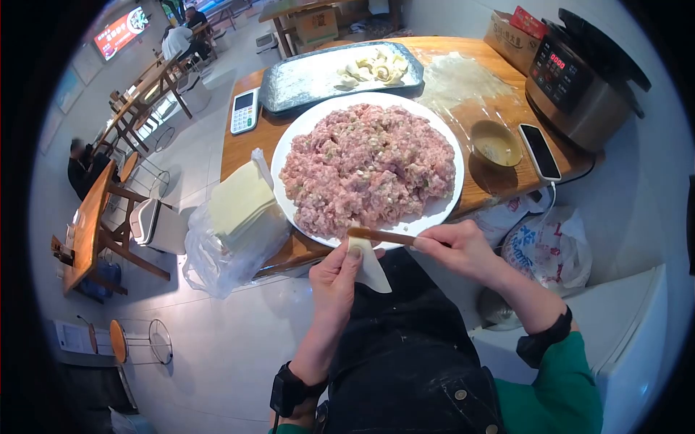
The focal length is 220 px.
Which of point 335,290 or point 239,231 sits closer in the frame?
point 335,290

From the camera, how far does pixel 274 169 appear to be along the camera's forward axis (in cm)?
38.6

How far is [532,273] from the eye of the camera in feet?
2.503

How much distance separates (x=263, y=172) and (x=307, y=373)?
0.289 meters

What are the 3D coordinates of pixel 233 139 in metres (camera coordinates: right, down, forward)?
(-0.335, -0.217, 0.458)

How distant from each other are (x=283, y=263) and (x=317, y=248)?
6.6 centimetres

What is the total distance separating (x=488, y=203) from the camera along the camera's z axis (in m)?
0.381

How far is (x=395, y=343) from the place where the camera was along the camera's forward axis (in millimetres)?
368

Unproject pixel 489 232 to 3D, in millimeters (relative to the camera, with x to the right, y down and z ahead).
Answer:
(525, 28, 843)

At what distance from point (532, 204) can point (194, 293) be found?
1.845 m

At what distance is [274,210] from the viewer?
0.310m

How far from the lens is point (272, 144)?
0.440m

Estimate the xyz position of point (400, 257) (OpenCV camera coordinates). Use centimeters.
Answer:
(7.5, 6.9, 48.2)

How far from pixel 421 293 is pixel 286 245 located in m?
0.285

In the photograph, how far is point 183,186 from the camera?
56.82 inches

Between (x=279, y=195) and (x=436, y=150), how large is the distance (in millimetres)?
271

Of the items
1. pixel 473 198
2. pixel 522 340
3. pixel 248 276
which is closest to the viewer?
pixel 522 340

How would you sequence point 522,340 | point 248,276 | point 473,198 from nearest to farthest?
point 522,340 < point 248,276 < point 473,198

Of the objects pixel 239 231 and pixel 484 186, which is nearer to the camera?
pixel 239 231

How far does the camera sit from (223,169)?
43.2cm

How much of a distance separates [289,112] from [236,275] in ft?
1.230

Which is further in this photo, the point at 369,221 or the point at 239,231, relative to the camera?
the point at 369,221

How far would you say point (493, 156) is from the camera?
0.384m
